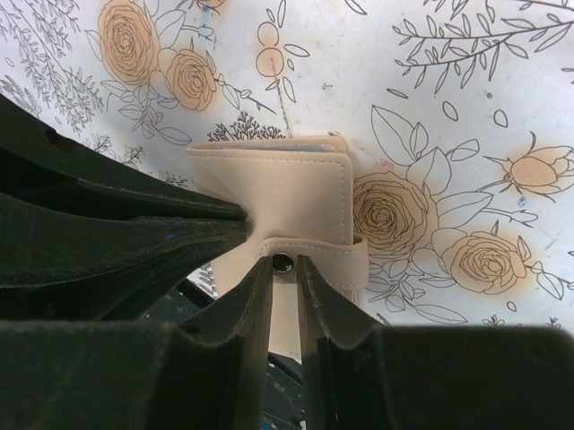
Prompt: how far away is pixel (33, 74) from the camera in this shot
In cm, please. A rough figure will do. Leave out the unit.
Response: 21

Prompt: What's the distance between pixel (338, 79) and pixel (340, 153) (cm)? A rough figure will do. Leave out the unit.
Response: 3

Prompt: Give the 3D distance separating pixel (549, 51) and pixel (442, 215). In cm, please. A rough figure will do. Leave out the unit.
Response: 6

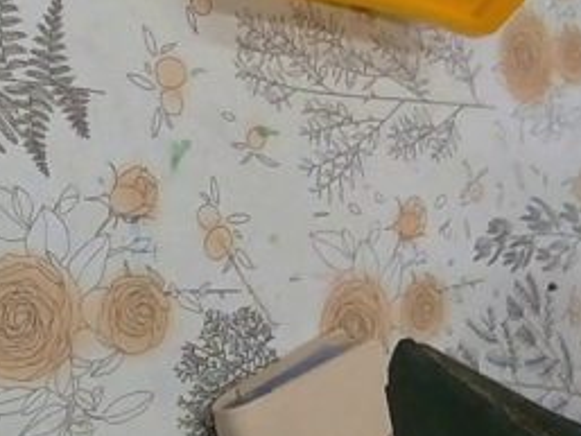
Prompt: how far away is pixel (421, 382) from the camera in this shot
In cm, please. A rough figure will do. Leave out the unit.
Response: 14

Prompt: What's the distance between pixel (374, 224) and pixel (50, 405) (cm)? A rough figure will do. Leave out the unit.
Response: 16

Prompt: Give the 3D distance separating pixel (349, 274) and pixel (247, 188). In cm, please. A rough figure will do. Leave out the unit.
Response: 6

